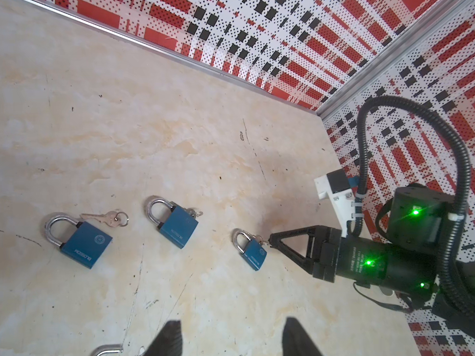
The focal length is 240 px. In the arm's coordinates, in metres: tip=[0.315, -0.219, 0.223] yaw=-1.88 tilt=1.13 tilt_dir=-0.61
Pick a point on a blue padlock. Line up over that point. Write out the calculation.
Blue padlock: pixel (84, 246)
Going straight down, the gripper lands at: (119, 355)
Offset right in the image ≈ -0.060 m
Offset up in the image ≈ 0.091 m
Image right, in the arm's axes = (cos(yaw), sin(yaw)) = (cos(-1.88), sin(-1.88)) = (-0.304, -0.953)
Image up, in the arm's axes = (-sin(yaw), cos(yaw)) = (0.953, -0.304)
Move = offset right * image right + offset up * image up = -0.060 * (-0.304, -0.953) + 0.091 * (0.953, -0.304) = (0.105, 0.030) m
Target = tip + move = (0.315, -0.219) + (0.105, 0.030) = (0.420, -0.189) m
Distance to move = sqrt(0.105^2 + 0.030^2) = 0.109 m
Already lined up (within 0.02 m)? 0.109 >= 0.02, so no
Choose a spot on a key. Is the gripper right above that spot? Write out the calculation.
Key: pixel (110, 219)
Going straight down, the gripper lands at: (119, 355)
Offset right in the image ≈ -0.042 m
Offset up in the image ≈ 0.132 m
Image right, in the arm's axes = (cos(yaw), sin(yaw)) = (cos(-1.88), sin(-1.88)) = (-0.304, -0.953)
Image up, in the arm's axes = (-sin(yaw), cos(yaw)) = (0.953, -0.304)
Move = offset right * image right + offset up * image up = -0.042 * (-0.304, -0.953) + 0.132 * (0.953, -0.304) = (0.139, 0.000) m
Target = tip + move = (0.315, -0.219) + (0.139, 0.000) = (0.454, -0.219) m
Distance to move = sqrt(0.139^2 + 0.000^2) = 0.139 m
Lined up (within 0.02 m)? 0.139 >= 0.02, so no
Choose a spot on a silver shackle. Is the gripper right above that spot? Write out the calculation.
Silver shackle: pixel (61, 217)
Going straight down, the gripper lands at: (119, 355)
Offset right in the image ≈ -0.091 m
Offset up in the image ≈ 0.120 m
Image right, in the arm's axes = (cos(yaw), sin(yaw)) = (cos(-1.88), sin(-1.88)) = (-0.304, -0.953)
Image up, in the arm's axes = (-sin(yaw), cos(yaw)) = (0.953, -0.304)
Move = offset right * image right + offset up * image up = -0.091 * (-0.304, -0.953) + 0.120 * (0.953, -0.304) = (0.142, 0.050) m
Target = tip + move = (0.315, -0.219) + (0.142, 0.050) = (0.457, -0.169) m
Distance to move = sqrt(0.142^2 + 0.050^2) = 0.151 m
Lined up (within 0.02 m)? 0.151 >= 0.02, so no
